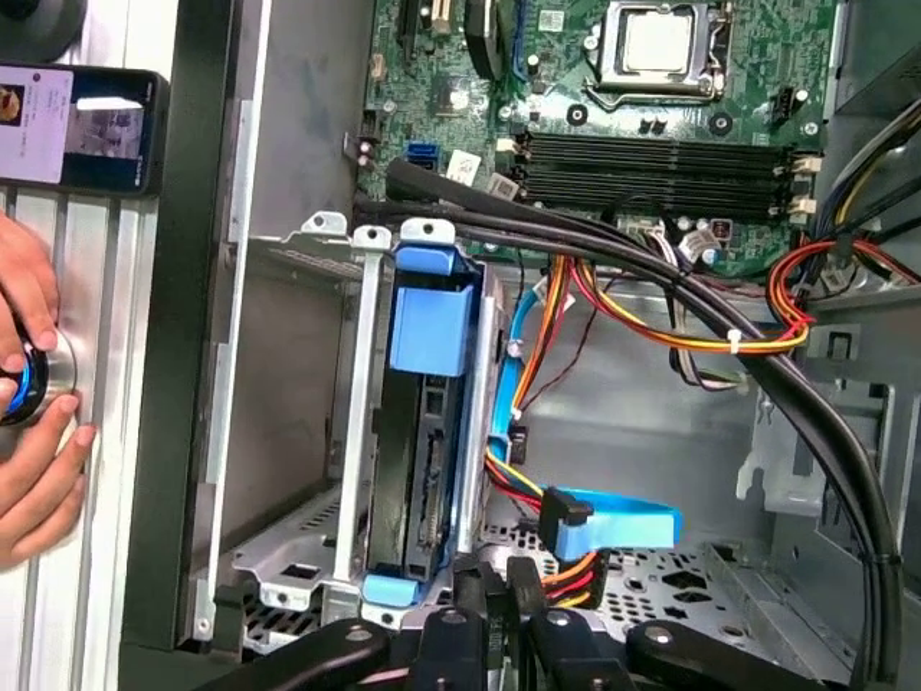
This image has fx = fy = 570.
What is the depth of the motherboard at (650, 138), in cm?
30.0
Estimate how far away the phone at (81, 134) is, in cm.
35.9
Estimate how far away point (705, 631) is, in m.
0.22
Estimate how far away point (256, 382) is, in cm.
24.3
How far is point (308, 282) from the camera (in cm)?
28.6
